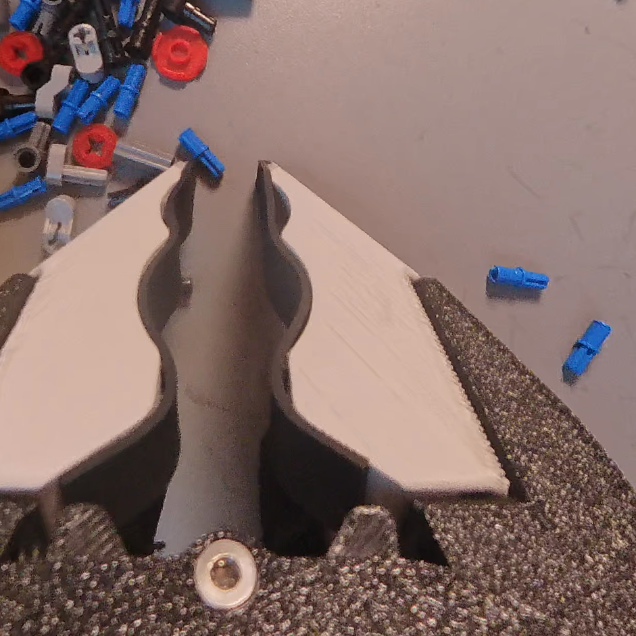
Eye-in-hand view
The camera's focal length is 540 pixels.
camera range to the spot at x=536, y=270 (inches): 6.6
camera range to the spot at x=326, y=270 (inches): 3.9
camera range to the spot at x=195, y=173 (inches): 5.8
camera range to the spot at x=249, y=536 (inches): 6.2
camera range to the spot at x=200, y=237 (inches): 5.9
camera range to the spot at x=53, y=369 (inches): 3.0
